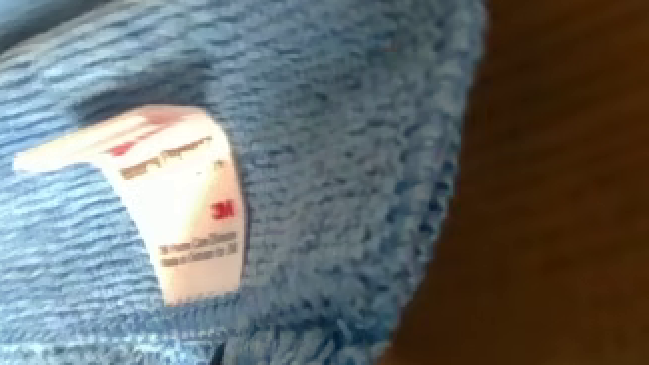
- Of the two, point (186, 264) and point (582, 78), which is closest to the camera? Answer in JSON.
- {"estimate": "point (582, 78)"}
- Of point (512, 34) and point (160, 348), which sits deeper in the scene? Answer in JSON.
- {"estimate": "point (160, 348)"}
- Please report the distance between the lens and point (592, 78). In centimetres, please. Answer in JSON.
- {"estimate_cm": 9}
- Is point (94, 332) nearer than 8 cm to the camera or not? Answer in JSON.
- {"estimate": false}
- What distance is point (536, 348) from the camera at in centimetres? Answer in JSON.
- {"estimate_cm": 9}
- how far apart point (582, 78) and point (160, 348)
In centimetres, please. Answer in JSON.
- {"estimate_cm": 8}
